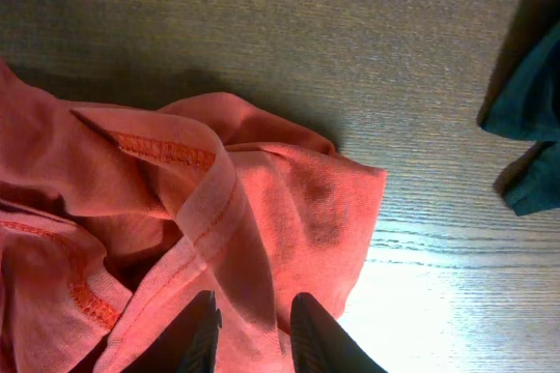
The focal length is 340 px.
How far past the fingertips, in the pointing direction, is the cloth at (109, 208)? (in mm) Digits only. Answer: 27
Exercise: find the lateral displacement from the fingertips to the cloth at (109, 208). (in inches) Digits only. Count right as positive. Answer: -1.9
